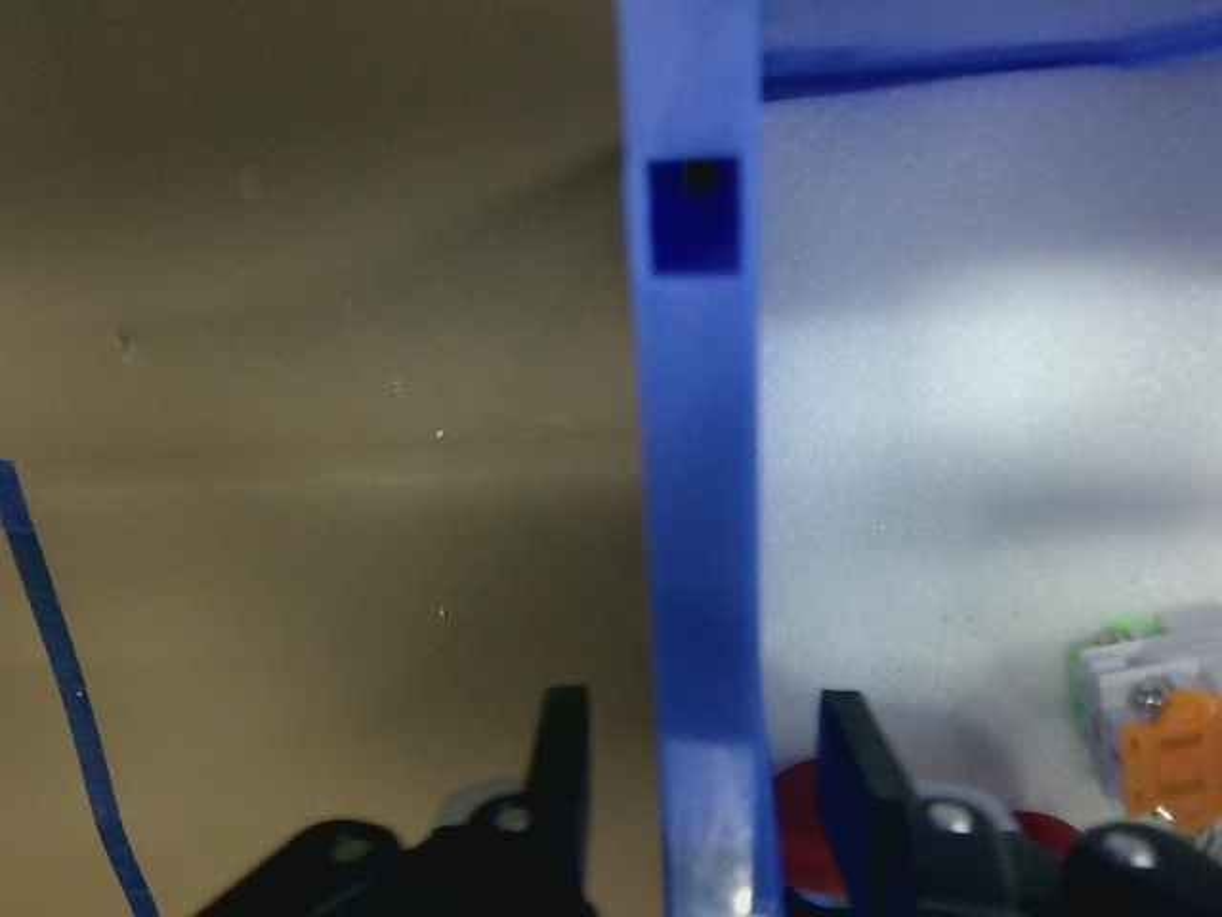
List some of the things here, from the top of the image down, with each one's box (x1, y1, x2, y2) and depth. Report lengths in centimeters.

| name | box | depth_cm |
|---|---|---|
| orange and gray connector | [1075, 606, 1222, 833] | 19.5 |
| red round object | [773, 760, 848, 898] | 20.8 |

